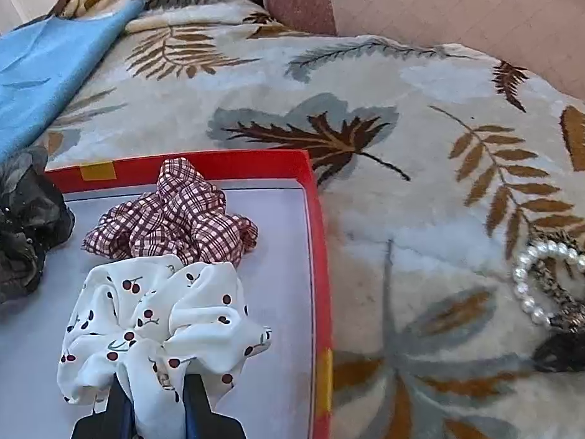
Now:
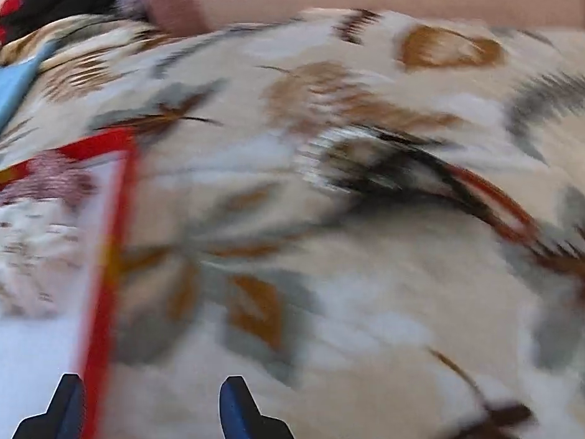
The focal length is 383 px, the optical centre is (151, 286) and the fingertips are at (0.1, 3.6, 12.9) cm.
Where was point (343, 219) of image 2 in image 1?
[546, 359]
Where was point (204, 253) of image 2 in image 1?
[416, 379]
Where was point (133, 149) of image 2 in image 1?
[309, 185]
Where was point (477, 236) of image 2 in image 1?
out of view
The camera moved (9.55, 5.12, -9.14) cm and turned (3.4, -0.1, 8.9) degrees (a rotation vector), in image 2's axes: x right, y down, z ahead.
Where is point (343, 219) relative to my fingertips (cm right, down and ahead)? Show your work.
Match in image 1: (546, 359)
Lens distortion: too large to triangulate
Depth ≈ 20.1 cm
Right of the camera ≈ 11.2 cm
Down from the camera ≈ -3.9 cm
Offset = (right, down, depth) − fingertips = (11.2, -3.9, 20.1) − (0.1, 3.6, 12.9) = (11.1, -7.5, 7.2) cm
Would the fingertips close on that exact spot? no
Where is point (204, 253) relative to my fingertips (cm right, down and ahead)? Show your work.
Match in image 1: (416, 379)
Lens distortion: too large to triangulate
Depth ≈ 22.9 cm
Right of the camera = (x − centre x) × depth ÷ focal length = (204 − 151) × 22.9 ÷ 383 = 3.2 cm
Down from the camera = (y − centre y) × depth ÷ focal length = (253 − 286) × 22.9 ÷ 383 = -2.0 cm
Offset = (right, down, depth) − fingertips = (3.2, -2.0, 22.9) − (0.1, 3.6, 12.9) = (3.1, -5.6, 10.0) cm
Would the fingertips close on that exact spot? no
